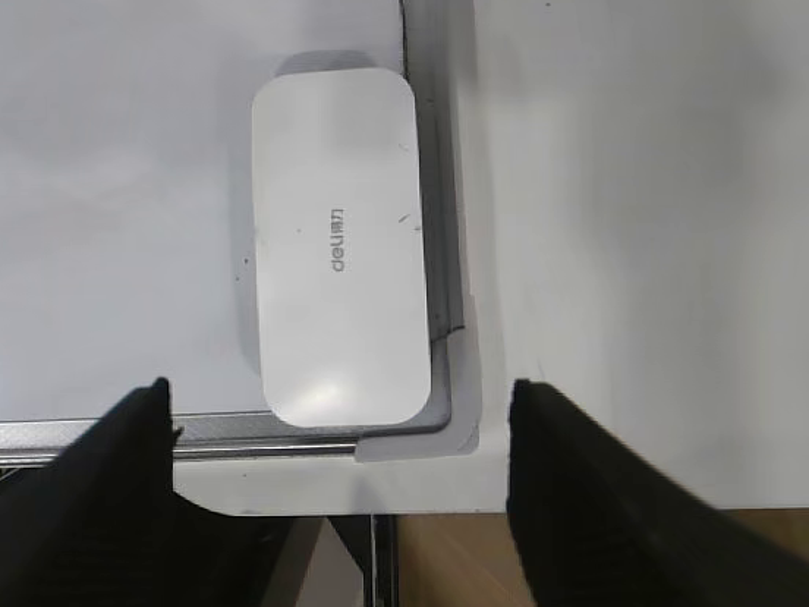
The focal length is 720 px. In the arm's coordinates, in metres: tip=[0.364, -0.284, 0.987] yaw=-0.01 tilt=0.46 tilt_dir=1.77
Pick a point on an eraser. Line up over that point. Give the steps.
Eraser: at (340, 293)
Spot straight below the gripper: (369, 357)
Gap right in the image: about -0.011 m
Gap up in the image: about 0.024 m
Image right, in the arm's axes = (cos(yaw), sin(yaw)) = (cos(-0.01), sin(-0.01)) = (1.000, -0.010)
Image up, in the arm's axes = (-sin(yaw), cos(yaw)) = (0.010, 1.000)
Move = gap right * image right + gap up * image up = -0.011 * (1.000, -0.010) + 0.024 * (0.010, 1.000) = (-0.011, 0.024) m
New position = tip + move = (0.364, -0.284) + (-0.011, 0.024) = (0.353, -0.260) m
Distance to move = sqrt((-0.011)^2 + 0.024^2) = 0.026 m
Lined up to begin with (within 0.02 m)? 0.026 >= 0.02, so no
